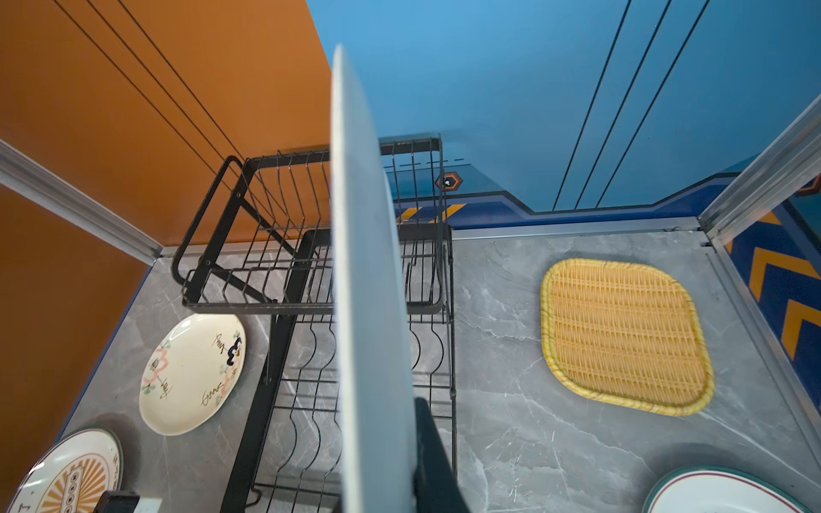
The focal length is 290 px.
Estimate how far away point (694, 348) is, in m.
0.387
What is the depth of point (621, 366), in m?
0.402
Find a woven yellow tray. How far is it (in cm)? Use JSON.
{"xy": [621, 333], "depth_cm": 42.6}
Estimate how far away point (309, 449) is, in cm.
43.2
